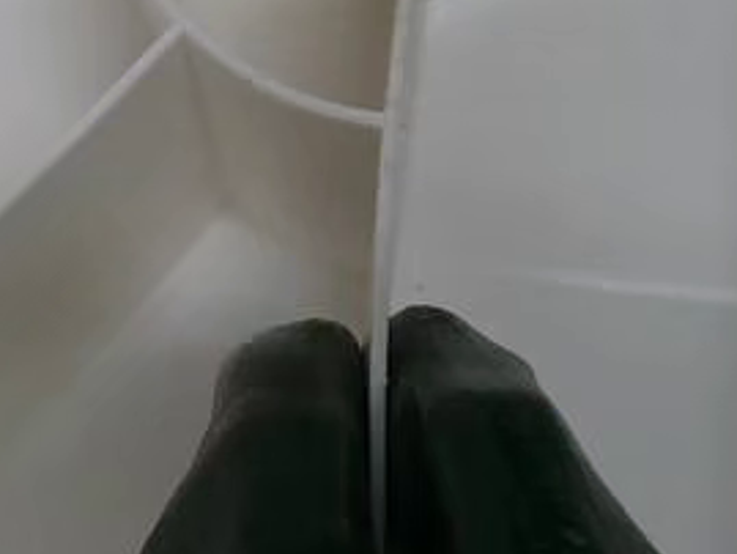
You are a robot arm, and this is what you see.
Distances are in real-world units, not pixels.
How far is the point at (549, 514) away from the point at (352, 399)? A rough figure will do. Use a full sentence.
The distance of the point at (549, 514) from the point at (352, 399) is about 18 mm.
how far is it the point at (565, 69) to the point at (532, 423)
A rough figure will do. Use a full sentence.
The distance separating the point at (565, 69) and the point at (532, 423) is roughly 75 mm.
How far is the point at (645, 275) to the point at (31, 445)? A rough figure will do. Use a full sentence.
A string stretched from the point at (645, 275) to the point at (31, 445) would measure 73 mm.
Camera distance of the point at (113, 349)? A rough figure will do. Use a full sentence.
Seen from the camera, the point at (113, 349) lies at a depth of 127 mm.
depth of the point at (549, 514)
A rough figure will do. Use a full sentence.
The point at (549, 514) has a depth from the camera of 66 mm.
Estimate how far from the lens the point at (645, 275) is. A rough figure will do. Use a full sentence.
The estimated depth of the point at (645, 275) from the camera is 129 mm.
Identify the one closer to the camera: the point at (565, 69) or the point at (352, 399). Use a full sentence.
In this photo, of the point at (565, 69) and the point at (352, 399), the one closer to the camera is the point at (352, 399).
